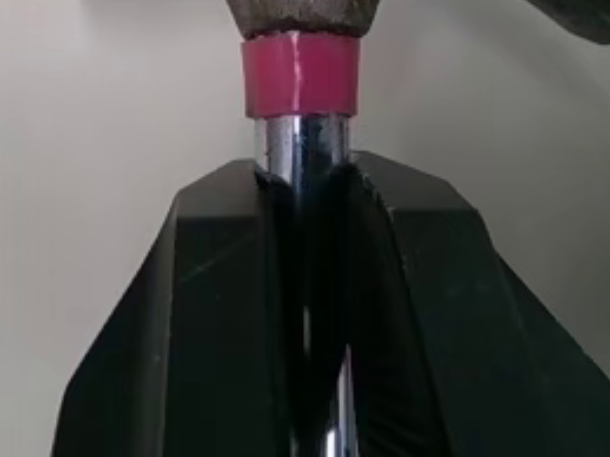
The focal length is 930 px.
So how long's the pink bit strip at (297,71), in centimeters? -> 1 cm
